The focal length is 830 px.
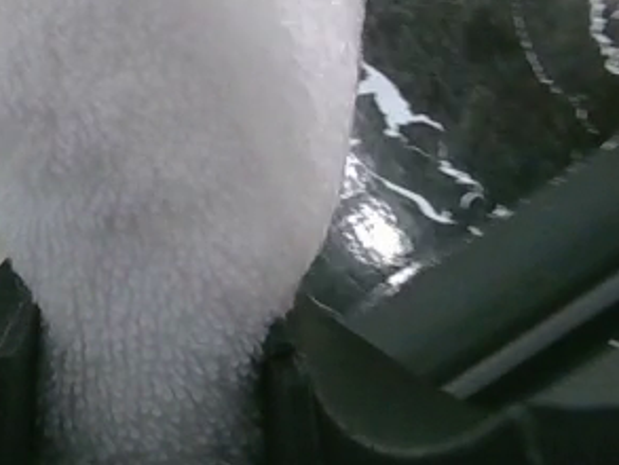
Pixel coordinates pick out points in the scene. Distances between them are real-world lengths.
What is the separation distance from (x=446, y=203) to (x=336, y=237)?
0.086 feet

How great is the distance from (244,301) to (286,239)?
0.01m

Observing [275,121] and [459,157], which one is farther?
[459,157]

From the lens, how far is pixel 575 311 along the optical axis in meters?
0.21

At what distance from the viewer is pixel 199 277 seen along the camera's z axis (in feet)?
0.33

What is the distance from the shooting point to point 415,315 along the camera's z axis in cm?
20.4

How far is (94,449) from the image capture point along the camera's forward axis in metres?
0.10

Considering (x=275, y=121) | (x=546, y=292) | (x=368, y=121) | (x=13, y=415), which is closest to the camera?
(x=13, y=415)

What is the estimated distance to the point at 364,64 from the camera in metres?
0.18

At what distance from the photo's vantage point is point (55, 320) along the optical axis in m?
0.10

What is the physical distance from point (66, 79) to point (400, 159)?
103 millimetres

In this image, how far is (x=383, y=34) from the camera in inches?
7.14

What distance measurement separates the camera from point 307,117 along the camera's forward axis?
110mm

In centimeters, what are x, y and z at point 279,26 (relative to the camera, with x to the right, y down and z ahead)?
(-0.4, -2.7, 10.6)

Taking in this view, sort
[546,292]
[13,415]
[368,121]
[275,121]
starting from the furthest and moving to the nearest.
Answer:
[546,292], [368,121], [275,121], [13,415]

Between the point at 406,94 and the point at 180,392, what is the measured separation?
0.351ft

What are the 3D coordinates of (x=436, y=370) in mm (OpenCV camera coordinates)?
(30, 33, 210)

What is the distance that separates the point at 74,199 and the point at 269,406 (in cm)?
3.5

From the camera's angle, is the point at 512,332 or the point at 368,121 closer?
the point at 368,121

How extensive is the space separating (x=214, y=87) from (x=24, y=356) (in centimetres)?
4.0

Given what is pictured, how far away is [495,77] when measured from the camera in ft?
0.62

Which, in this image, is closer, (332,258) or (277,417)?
(277,417)

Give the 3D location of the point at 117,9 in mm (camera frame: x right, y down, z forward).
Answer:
(-25, -29, 103)
